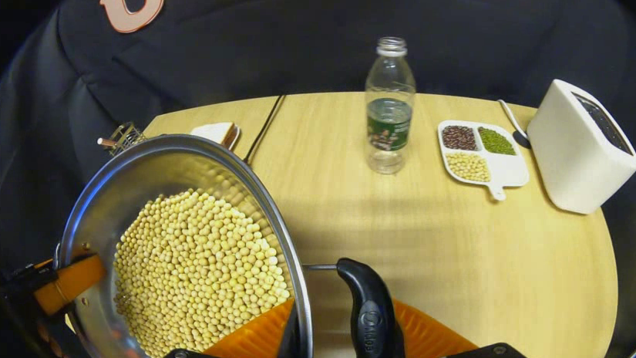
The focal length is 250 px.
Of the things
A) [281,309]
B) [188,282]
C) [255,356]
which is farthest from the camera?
[188,282]

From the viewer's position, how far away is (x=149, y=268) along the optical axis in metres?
0.171

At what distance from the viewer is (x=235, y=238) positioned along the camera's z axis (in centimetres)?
17.5

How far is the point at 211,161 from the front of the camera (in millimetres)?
165

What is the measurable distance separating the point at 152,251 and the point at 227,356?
0.538 feet

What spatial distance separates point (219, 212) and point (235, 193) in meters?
0.031

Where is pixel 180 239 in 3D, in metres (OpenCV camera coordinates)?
(-0.119, 0.056, 0.182)

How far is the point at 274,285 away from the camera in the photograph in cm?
14.9

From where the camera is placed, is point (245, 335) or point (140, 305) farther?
point (140, 305)

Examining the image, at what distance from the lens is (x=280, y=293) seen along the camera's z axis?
145 millimetres

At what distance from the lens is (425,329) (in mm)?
83

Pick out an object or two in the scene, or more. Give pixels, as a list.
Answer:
- bottle [389,107]
- basket [122,136]
- white box [580,146]

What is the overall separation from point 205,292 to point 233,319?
0.108 ft

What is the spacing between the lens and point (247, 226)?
0.582 feet

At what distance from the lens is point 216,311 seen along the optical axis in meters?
0.145

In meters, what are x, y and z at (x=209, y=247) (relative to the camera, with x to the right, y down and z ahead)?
(-0.086, 0.059, 0.173)

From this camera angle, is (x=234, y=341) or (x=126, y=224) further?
(x=126, y=224)

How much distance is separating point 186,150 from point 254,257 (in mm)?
103
